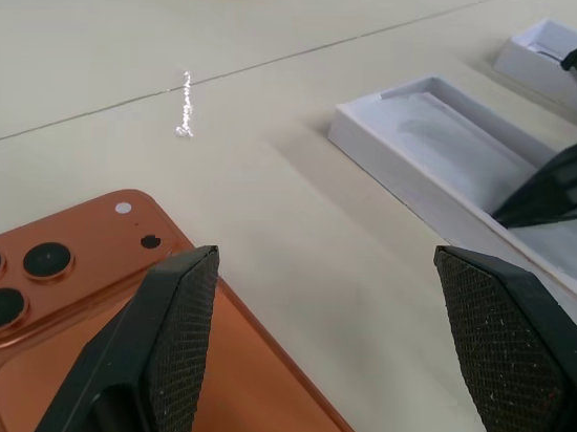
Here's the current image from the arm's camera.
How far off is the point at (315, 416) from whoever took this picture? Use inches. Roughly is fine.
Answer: Around 5 inches.
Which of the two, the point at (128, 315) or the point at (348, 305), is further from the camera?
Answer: The point at (348, 305).
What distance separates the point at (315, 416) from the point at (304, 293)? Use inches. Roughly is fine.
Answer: Around 2 inches.
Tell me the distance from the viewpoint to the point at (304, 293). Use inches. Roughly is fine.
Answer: Around 6 inches.
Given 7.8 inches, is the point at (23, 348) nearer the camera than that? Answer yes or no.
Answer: Yes.
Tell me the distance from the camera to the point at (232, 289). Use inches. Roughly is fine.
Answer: Around 6 inches.
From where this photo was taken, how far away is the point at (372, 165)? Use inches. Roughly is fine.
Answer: Around 9 inches.
